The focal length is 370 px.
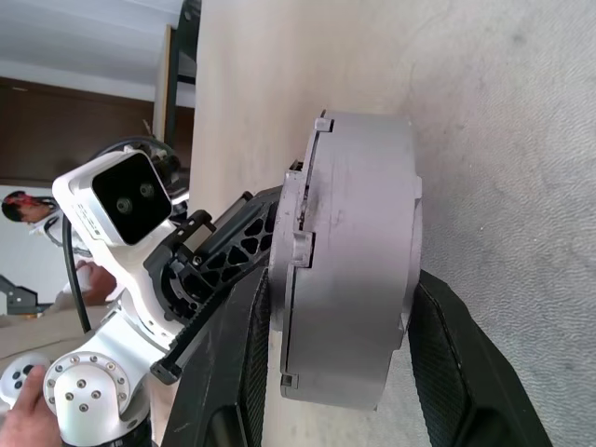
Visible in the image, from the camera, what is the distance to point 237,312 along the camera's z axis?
76mm

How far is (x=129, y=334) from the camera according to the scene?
0.725 feet

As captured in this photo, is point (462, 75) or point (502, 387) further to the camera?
point (462, 75)

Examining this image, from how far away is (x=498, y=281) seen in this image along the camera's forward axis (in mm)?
111

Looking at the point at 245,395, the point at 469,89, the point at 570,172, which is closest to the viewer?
the point at 245,395

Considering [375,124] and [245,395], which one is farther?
[375,124]

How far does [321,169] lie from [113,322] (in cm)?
19.1

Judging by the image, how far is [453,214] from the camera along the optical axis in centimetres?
12.9

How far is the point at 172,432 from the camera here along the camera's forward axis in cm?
5.7

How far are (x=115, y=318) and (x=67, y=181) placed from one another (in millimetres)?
91

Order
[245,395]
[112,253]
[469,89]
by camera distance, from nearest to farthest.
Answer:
[245,395]
[469,89]
[112,253]

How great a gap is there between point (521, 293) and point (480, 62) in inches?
2.98

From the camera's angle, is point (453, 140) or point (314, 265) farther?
point (453, 140)

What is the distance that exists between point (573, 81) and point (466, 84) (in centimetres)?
3.6

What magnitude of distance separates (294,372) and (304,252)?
32 millimetres

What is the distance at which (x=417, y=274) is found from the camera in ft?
0.262

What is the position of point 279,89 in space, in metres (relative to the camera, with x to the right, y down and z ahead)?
(-0.012, -0.104, 0.289)

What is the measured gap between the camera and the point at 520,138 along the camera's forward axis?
0.108m

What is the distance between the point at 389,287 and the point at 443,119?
8.4cm

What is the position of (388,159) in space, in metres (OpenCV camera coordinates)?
(0.023, -0.015, 0.090)

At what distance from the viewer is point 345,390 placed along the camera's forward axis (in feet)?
0.299

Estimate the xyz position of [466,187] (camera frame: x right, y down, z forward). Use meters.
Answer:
(0.058, -0.012, 0.124)

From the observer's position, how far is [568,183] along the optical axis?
0.319 ft
